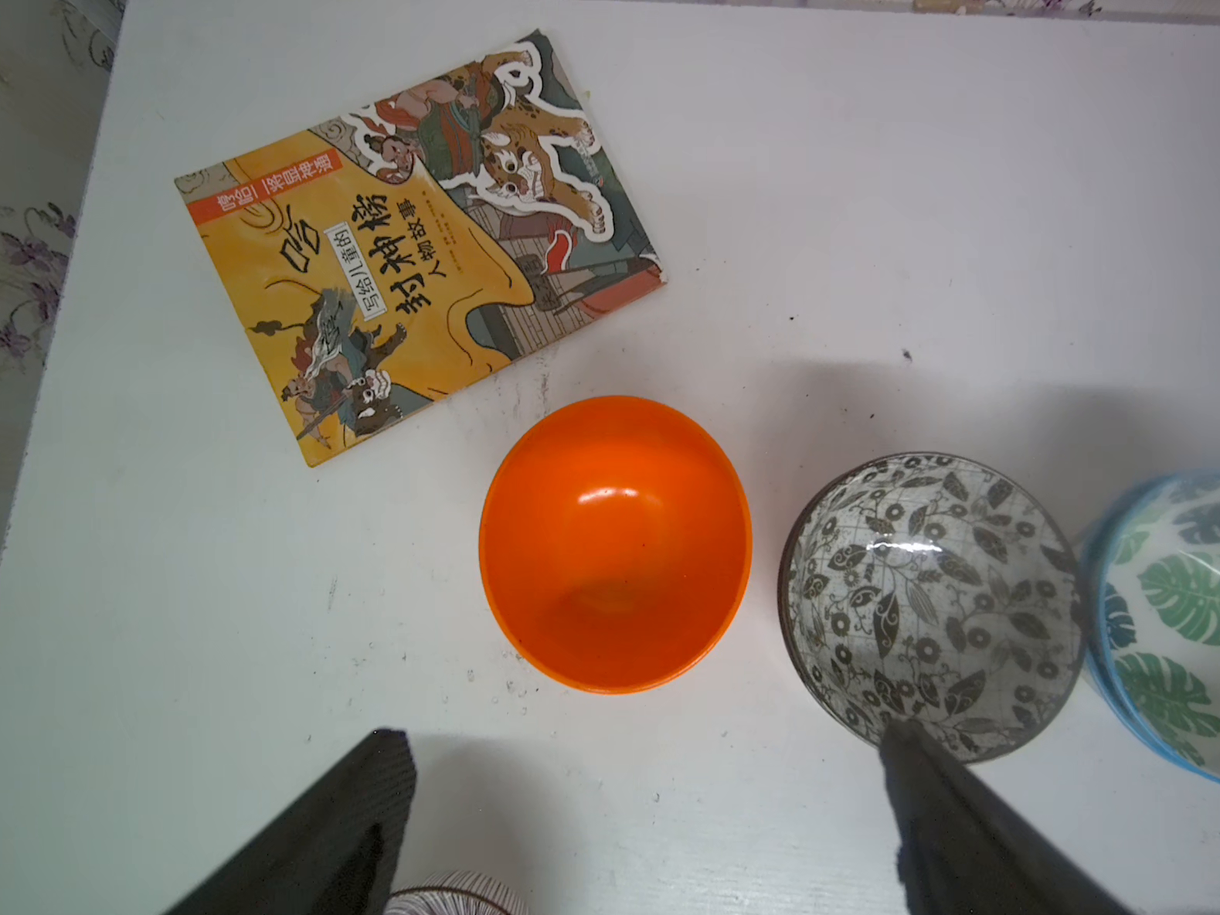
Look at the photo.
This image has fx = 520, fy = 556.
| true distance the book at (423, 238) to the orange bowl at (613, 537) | 201 mm. |
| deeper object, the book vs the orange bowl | The book. |
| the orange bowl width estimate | 112 mm. |
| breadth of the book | 230 mm. |
